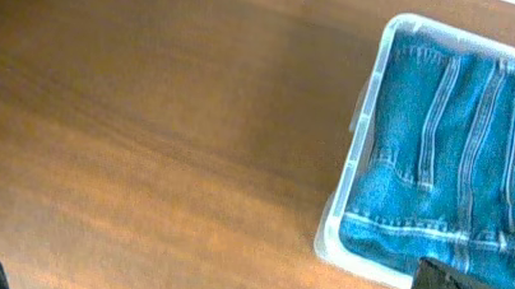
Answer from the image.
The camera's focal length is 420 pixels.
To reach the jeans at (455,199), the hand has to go right.
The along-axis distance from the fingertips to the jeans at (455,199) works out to 25 centimeters.
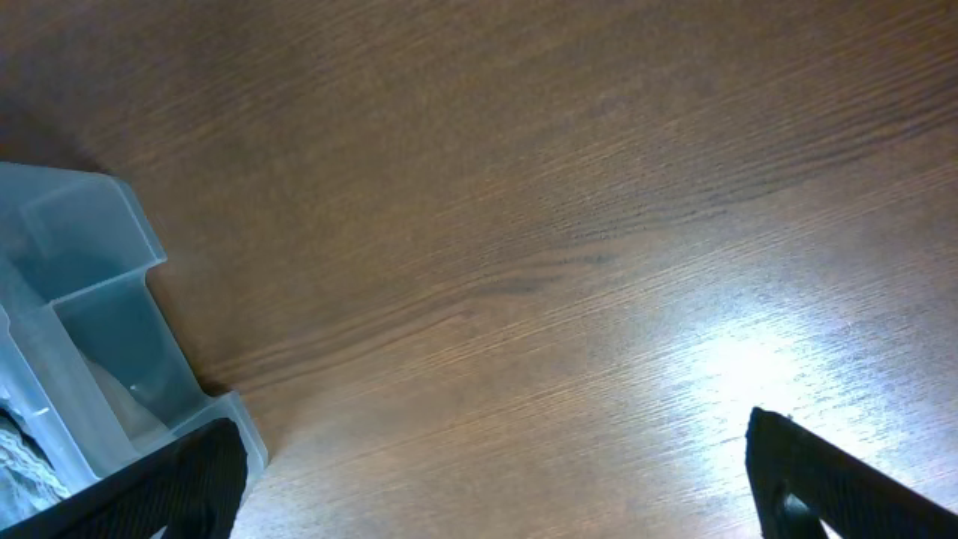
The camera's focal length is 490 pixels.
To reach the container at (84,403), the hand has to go left.
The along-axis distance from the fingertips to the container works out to 11 centimeters.
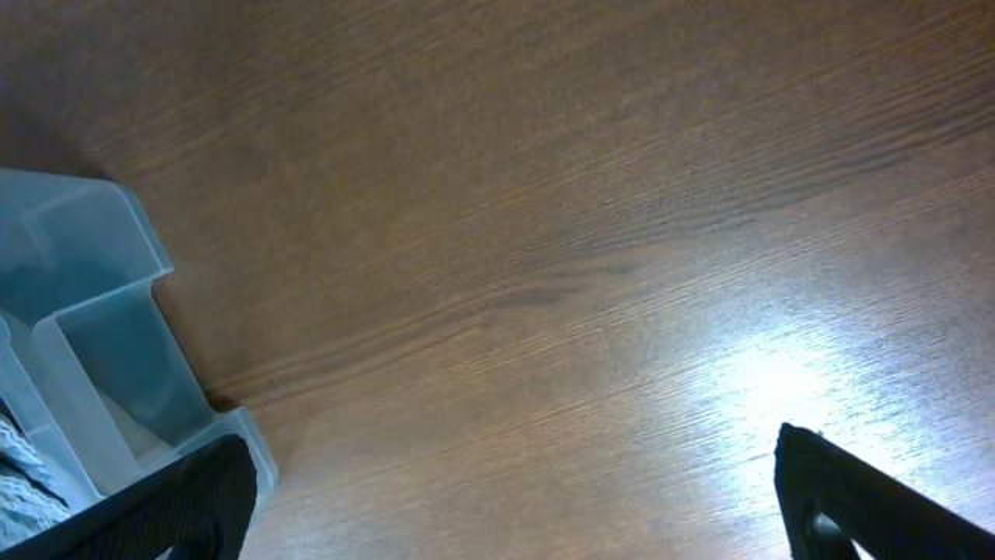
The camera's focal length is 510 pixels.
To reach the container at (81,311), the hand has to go left.
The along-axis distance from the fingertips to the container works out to 17 centimeters.
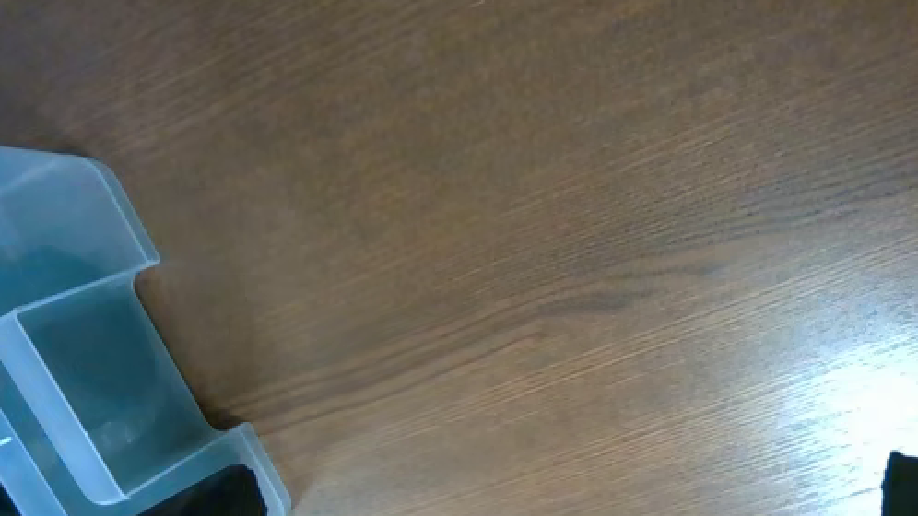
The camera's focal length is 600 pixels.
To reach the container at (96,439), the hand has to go left.
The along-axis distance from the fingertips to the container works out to 14 centimeters.
